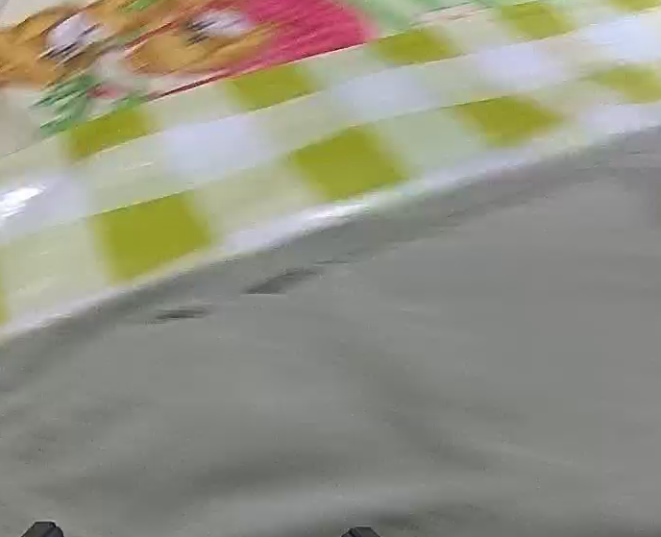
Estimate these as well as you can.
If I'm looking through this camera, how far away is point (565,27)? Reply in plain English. The range from the camera to point (565,27) is 52.6 cm.
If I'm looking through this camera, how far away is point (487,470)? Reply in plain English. The range from the camera to point (487,470) is 23.4 cm.
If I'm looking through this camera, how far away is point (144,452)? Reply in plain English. The range from the camera to point (144,452) is 25.1 cm.
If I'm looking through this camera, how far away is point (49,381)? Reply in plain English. The range from the camera to point (49,381) is 28.5 cm.
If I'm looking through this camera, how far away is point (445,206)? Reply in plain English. The range from the camera to point (445,206) is 35.9 cm.
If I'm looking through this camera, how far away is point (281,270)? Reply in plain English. The range from the camera to point (281,270) is 32.7 cm.
